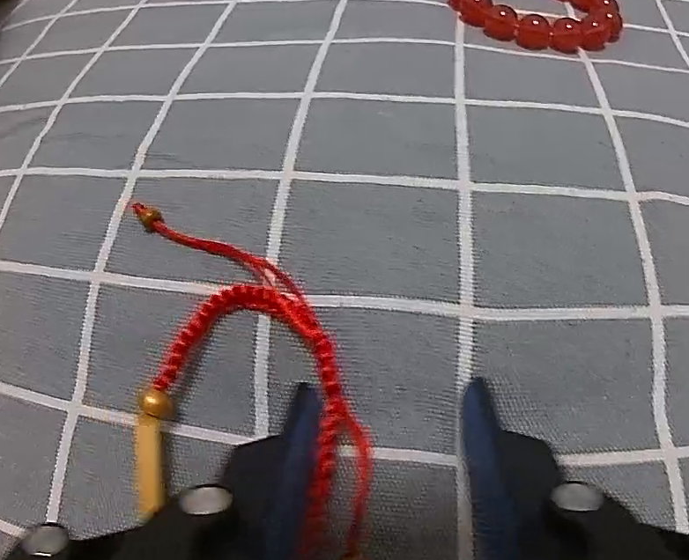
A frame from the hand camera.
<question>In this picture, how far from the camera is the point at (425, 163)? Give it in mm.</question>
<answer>153 millimeters</answer>
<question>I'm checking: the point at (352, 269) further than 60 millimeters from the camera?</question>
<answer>Yes</answer>
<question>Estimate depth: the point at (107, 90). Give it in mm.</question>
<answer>188 millimeters</answer>
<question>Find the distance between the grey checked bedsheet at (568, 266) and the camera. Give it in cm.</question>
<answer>13.1 centimeters</answer>
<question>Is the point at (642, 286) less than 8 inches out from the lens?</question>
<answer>Yes</answer>
